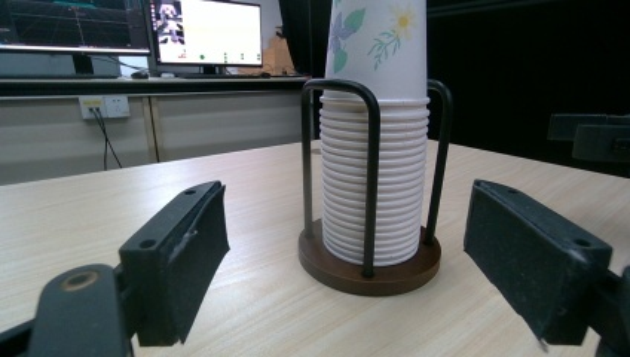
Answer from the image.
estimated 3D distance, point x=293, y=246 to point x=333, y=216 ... 5.9 centimetres
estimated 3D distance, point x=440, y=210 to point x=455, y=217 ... 2.0 centimetres
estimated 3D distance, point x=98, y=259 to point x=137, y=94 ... 131.0 centimetres
